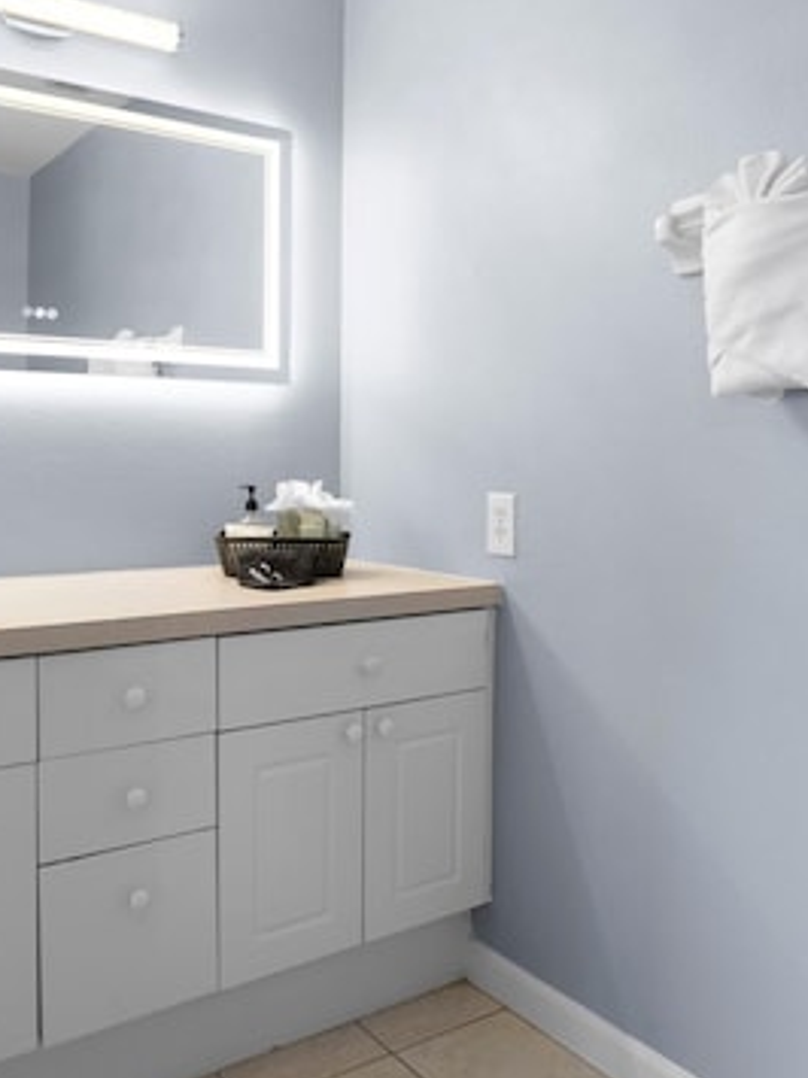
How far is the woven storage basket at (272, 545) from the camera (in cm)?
183.5
